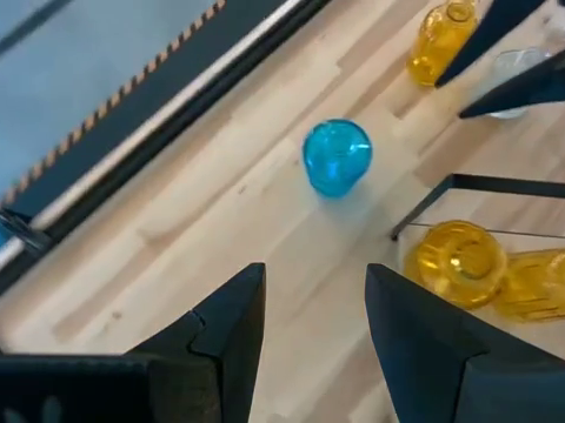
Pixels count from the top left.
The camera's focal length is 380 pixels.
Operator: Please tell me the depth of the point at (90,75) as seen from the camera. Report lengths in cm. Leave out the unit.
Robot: 149.5
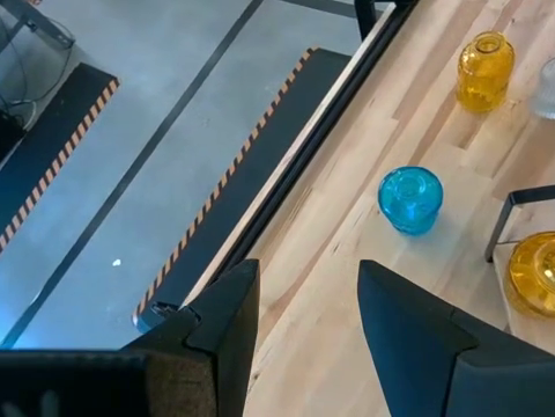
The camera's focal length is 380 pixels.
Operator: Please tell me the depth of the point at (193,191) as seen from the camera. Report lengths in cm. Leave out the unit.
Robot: 176.4
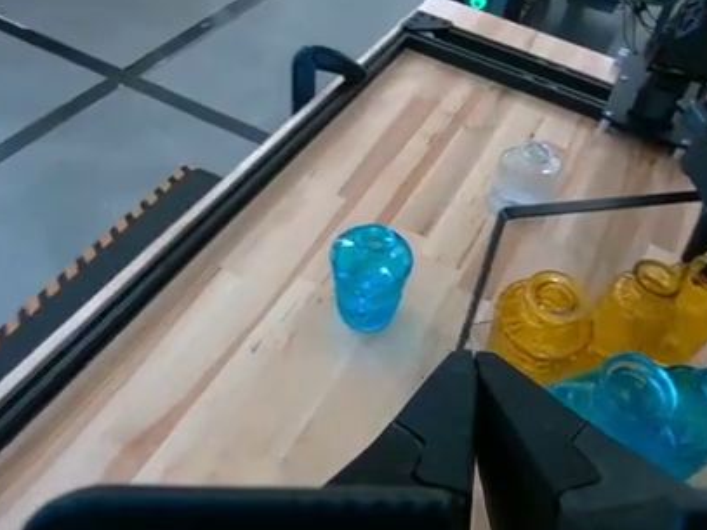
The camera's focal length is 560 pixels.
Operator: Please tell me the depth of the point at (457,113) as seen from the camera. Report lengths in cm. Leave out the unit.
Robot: 74.6
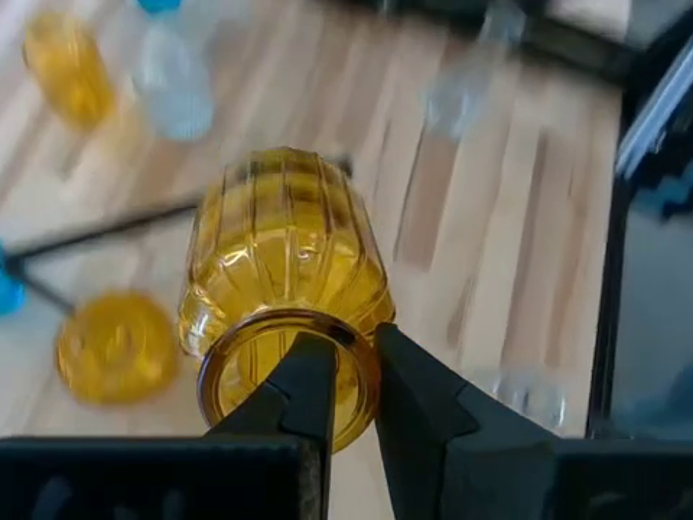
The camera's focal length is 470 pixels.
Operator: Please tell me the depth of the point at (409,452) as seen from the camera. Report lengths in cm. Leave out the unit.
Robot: 7.8
